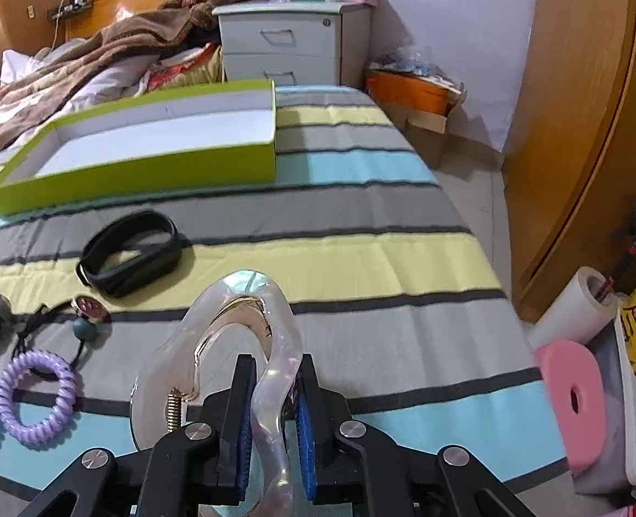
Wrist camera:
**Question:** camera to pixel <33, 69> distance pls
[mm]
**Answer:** 985

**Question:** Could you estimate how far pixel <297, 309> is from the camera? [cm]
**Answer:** 16.1

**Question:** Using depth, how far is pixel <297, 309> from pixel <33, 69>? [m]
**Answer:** 1.829

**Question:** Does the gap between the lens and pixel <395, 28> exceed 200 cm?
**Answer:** no

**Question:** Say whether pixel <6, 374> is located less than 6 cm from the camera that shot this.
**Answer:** no

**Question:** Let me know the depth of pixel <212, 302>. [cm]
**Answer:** 11.4

